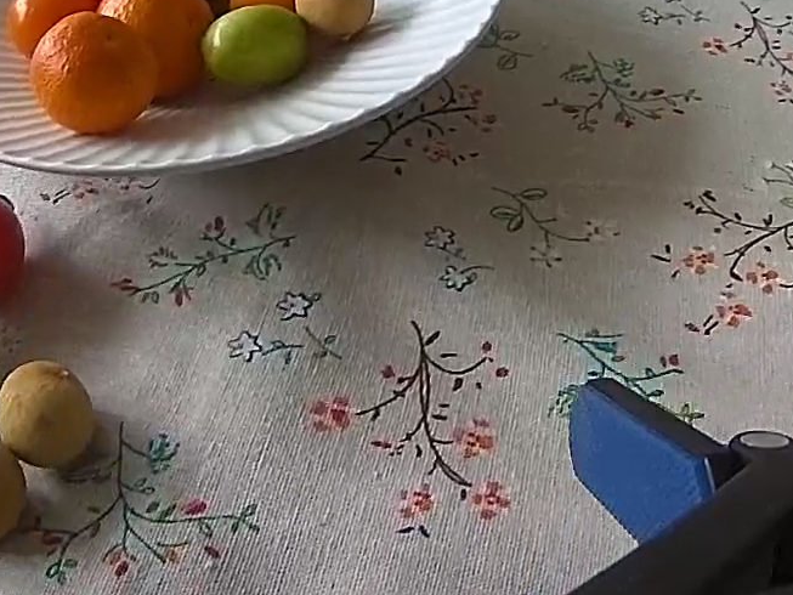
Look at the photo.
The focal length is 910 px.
To pick up the tan rough-skinned round fruit at x=46, y=424, how wide is it across, in inches? Reply in plain English.
Answer:
About 1.0 inches, judging by the image.
Estimate the green tomato at x=256, y=46's real width, not how big it looks in the image. (in inches) Reply in plain English.
Answer:
Just about 1.3 inches.
please estimate depth for the tan rough-skinned round fruit at x=46, y=424
(in inches) Reply in plain English.
Answer:
Close to 7.8 inches.
